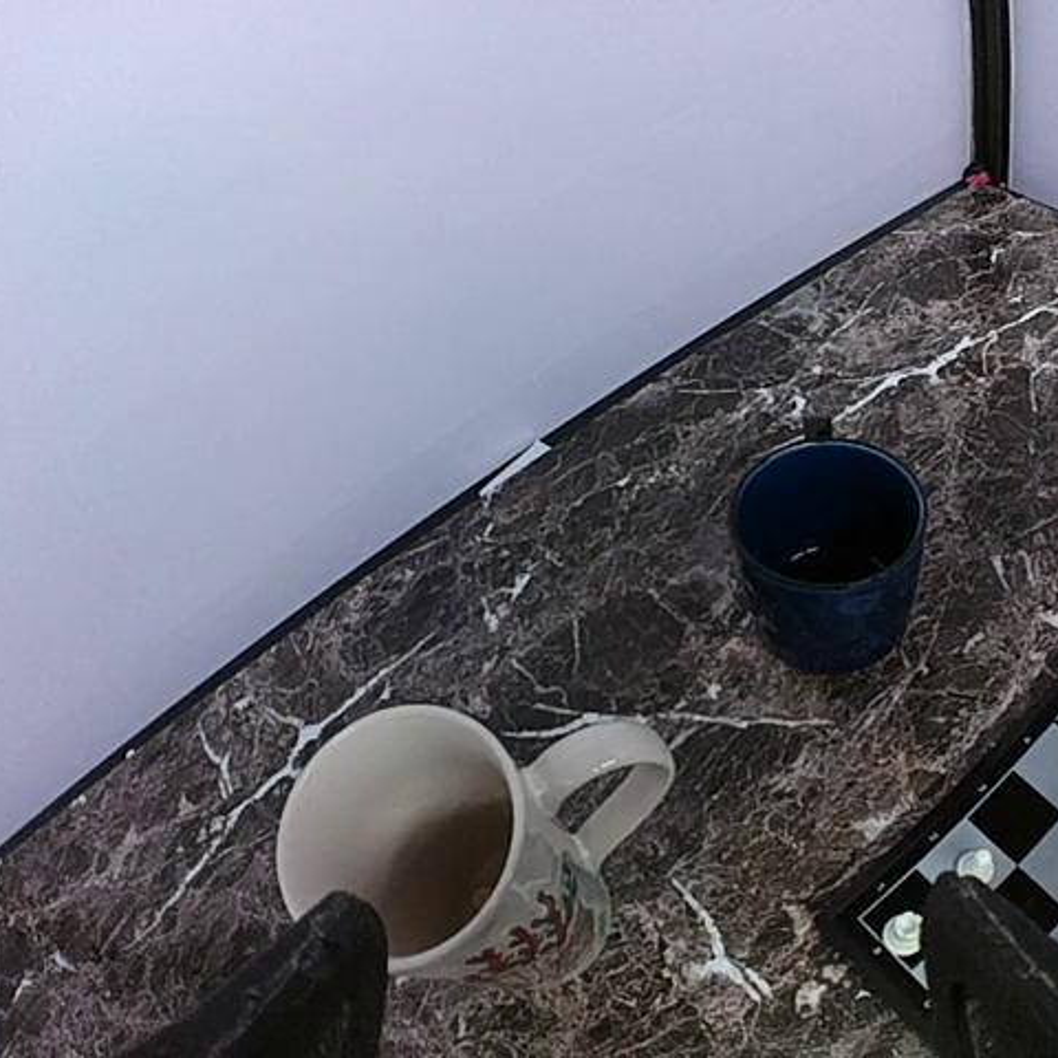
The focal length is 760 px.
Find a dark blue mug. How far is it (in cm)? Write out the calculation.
Pixel: (829, 512)
Endpoints: (828, 437), (828, 673)
Size in pixels = 673 − 437 = 236 px
Physical size ≈ 11.4 cm
Depth = focal length × physical size / size in pixels = 760 × 11.4 / 236 = 36.7 cm
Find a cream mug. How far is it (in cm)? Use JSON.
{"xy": [415, 816], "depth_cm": 28.0}
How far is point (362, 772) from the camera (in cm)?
25.7
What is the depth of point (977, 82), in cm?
61.7
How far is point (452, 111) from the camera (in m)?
0.384
